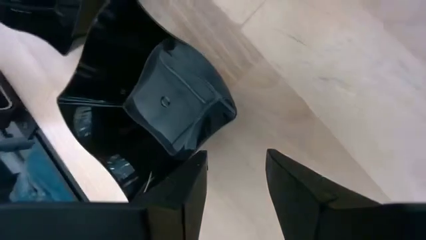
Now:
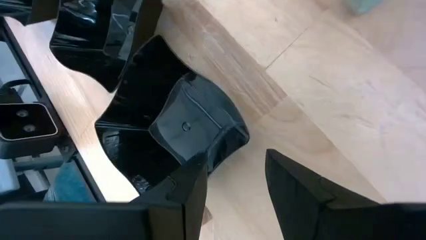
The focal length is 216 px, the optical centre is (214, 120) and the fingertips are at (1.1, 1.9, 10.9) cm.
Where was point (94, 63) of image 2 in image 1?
[44, 23]
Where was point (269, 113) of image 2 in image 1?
[244, 77]
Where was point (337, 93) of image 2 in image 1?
[315, 53]
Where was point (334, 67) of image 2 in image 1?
[313, 24]
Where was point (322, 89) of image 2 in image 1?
[300, 49]
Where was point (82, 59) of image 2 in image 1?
[28, 18]
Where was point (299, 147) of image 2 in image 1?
[277, 115]
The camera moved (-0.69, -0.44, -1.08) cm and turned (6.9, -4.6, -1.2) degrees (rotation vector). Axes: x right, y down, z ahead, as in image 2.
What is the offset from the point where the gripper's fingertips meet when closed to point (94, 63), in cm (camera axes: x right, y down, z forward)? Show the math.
Same point in image 1: (44, 23)
Lens distortion: small, but the shift is too small to rely on once the turn is undone
Depth ~ 17.1 cm
Right of the camera = (x - centre x) * depth / focal length = (94 - 214) * 17.1 / 216 = -9.5 cm
Down from the camera = (y - centre y) * depth / focal length = (63 - 120) * 17.1 / 216 = -4.5 cm
From the fingertips = (right, down, depth) - fingertips = (-9.5, -4.5, 17.1) - (1.1, 1.9, 10.9) = (-10.6, -6.4, 6.2) cm
Would closing now pinch that exact spot? no
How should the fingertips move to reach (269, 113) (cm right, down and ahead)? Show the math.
Same point in image 1: (244, 77)
Lens distortion: small
Corrected for the turn = (244, 77) rotated by (-6.9, 4.6, 1.2) degrees = (262, 104)
Parallax in y = 104 - 113 = -9 px, too small to triangulate
Depth ~ 12.8 cm
Right of the camera = (x - centre x) * depth / focal length = (269 - 214) * 12.8 / 216 = 3.3 cm
Down from the camera = (y - centre y) * depth / focal length = (113 - 120) * 12.8 / 216 = -0.4 cm
From the fingertips = (right, down, depth) - fingertips = (3.3, -0.4, 12.8) - (1.1, 1.9, 10.9) = (2.2, -2.3, 1.9) cm
Would closing now pinch that exact spot? no
